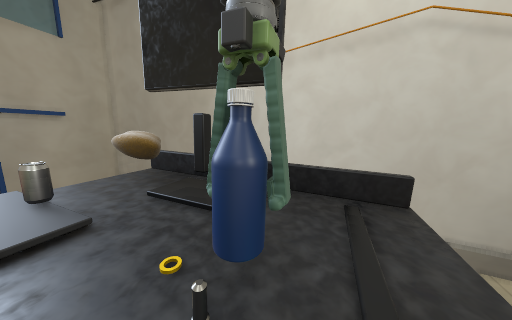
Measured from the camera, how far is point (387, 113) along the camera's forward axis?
166.2cm

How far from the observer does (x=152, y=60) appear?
2.282ft

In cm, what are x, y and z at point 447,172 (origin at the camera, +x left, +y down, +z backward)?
(-166.1, 10.8, -156.5)

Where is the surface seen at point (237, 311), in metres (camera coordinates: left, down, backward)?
(0.028, 0.230, -0.274)

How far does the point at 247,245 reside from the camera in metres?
0.230

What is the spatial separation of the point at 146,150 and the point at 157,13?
532 millimetres

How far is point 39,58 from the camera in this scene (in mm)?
2297

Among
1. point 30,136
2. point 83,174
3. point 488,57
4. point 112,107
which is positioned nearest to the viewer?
point 488,57

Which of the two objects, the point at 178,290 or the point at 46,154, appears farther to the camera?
the point at 46,154

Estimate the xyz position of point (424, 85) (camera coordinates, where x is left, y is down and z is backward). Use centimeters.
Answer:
(-143.4, -63.4, -153.6)

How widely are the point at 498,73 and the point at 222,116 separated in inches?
89.16

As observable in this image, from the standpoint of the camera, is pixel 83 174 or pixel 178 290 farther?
pixel 83 174

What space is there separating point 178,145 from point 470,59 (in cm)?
314.5

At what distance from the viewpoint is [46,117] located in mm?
2403

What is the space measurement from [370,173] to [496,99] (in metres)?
1.666

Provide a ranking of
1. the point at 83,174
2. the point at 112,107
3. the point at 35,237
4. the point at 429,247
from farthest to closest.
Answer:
the point at 112,107 → the point at 83,174 → the point at 429,247 → the point at 35,237

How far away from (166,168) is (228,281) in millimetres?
918

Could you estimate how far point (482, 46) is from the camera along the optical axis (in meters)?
1.376

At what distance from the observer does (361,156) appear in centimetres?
179.5

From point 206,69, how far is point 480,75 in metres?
2.100

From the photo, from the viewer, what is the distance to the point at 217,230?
0.234 metres

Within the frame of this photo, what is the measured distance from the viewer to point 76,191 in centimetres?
72.3

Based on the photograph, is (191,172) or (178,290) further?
(191,172)
